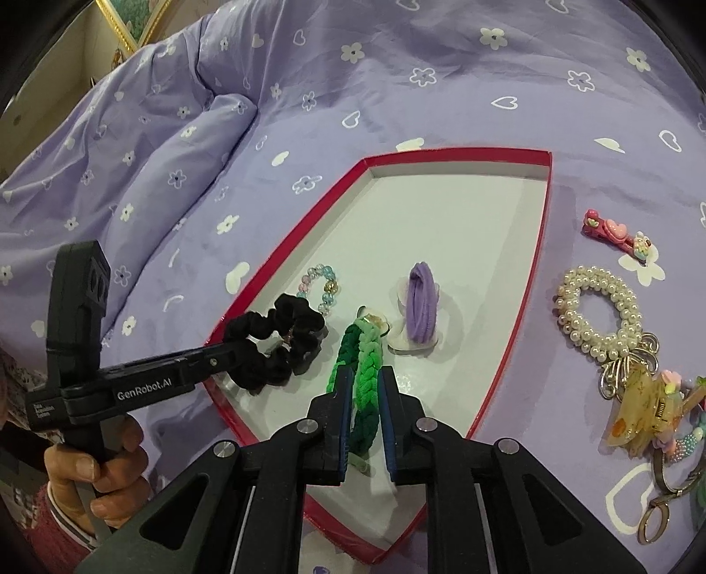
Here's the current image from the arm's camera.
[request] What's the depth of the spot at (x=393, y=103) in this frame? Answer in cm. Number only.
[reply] 32.4
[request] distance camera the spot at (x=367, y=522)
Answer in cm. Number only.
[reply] 10.2
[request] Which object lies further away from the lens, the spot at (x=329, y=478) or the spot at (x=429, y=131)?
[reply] spot at (x=429, y=131)
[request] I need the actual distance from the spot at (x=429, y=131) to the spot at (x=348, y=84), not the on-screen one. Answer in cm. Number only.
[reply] 20.7
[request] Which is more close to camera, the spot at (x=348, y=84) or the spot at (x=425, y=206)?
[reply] spot at (x=425, y=206)
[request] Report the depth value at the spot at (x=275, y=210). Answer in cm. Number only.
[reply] 32.7
